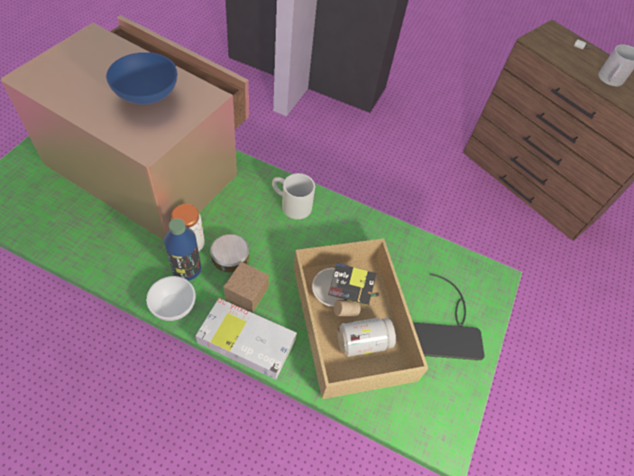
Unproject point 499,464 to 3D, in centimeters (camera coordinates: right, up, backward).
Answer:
(56.1, -69.8, -157.6)

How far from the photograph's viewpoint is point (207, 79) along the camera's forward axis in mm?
1171

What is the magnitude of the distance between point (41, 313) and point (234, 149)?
0.998 meters

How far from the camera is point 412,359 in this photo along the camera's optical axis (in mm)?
1033

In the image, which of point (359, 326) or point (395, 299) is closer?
point (359, 326)

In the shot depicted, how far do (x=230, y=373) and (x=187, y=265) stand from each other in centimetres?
70.9

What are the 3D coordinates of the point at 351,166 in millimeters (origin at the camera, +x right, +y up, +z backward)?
(149, 310, -2205)

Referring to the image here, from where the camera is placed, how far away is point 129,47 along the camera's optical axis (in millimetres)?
1132

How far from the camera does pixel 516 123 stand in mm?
2004

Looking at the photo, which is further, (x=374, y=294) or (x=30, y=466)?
(x=30, y=466)

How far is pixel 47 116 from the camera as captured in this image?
103.5 cm

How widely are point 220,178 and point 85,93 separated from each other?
343mm

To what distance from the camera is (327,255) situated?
3.697 ft

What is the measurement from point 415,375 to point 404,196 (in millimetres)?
1243

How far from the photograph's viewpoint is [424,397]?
1015 millimetres

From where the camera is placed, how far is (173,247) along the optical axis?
3.298 feet

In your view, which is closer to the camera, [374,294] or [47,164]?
[374,294]
